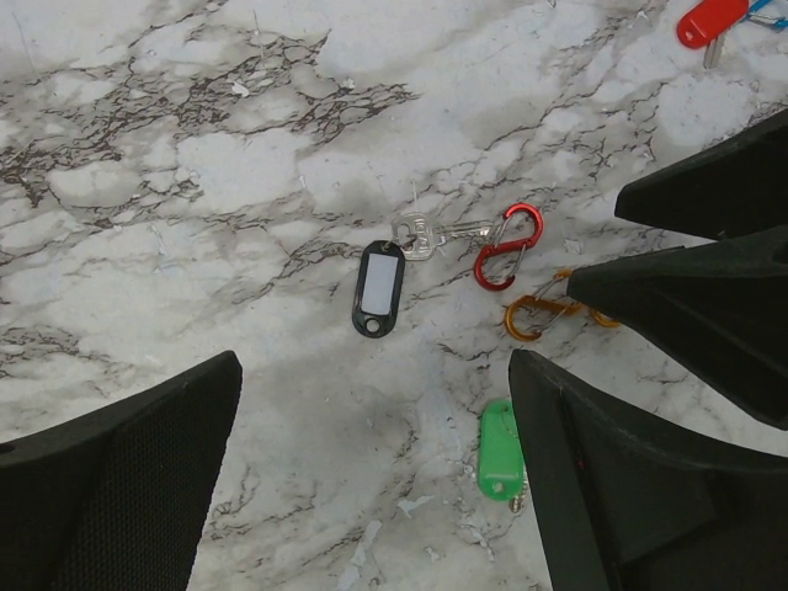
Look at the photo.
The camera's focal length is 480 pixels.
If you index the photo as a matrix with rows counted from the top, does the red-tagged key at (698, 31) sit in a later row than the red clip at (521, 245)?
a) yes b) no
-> b
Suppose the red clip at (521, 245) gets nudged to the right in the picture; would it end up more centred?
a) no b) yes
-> a
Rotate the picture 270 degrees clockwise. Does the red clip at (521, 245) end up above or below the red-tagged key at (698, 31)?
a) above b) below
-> b
